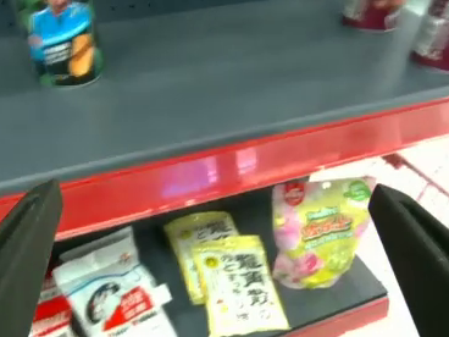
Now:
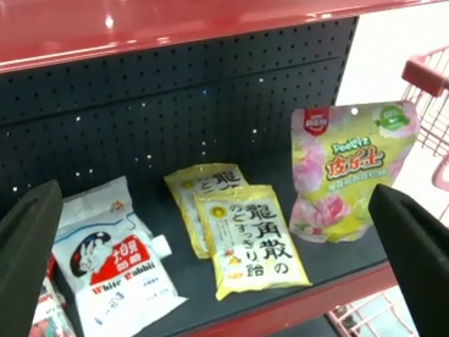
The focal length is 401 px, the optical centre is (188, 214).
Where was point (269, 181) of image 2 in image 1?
[256, 232]
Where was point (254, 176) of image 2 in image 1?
[243, 227]
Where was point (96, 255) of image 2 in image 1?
[108, 304]
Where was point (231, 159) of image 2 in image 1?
[223, 208]
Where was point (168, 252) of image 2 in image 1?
[169, 298]
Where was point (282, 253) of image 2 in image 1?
[265, 300]
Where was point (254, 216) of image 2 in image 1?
[242, 266]
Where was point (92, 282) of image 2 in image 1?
[104, 329]
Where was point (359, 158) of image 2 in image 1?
[330, 223]
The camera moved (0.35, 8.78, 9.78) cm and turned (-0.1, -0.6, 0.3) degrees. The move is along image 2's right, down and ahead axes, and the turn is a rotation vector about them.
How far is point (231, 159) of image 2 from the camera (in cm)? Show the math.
Match in image 1: (223, 208)
Lens distortion: small
Without the rotation = (223, 208) rotated by (0.1, 0.6, -0.3) degrees = (227, 207)
Parallax in y = 207 − 159 = 48 px
Pixels from centre = 207 − 214 = -7 px
Depth = (focal length × move down − pixels from centre × move ahead) / parallax = (401 × 8.78 − (-7) × 9.78) / 48 = (3520.78 − (-68.46)) / 48 = 3589.24 / 48 = 74.8 cm
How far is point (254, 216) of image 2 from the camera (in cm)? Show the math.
Match in image 1: (242, 266)
Lens distortion: small
Without the rotation = (242, 266) rotated by (0.1, 0.6, -0.3) degrees = (247, 265)
Parallax in y = 265 − 216 = 49 px
Pixels from centre = 265 − 214 = 51 px
Depth = (focal length × move down − pixels from centre × move ahead) / parallax = (401 × 8.78 − 51 × 9.78) / 49 = (3520.78 − 498.78) / 49 = 3022 / 49 = 61.7 cm
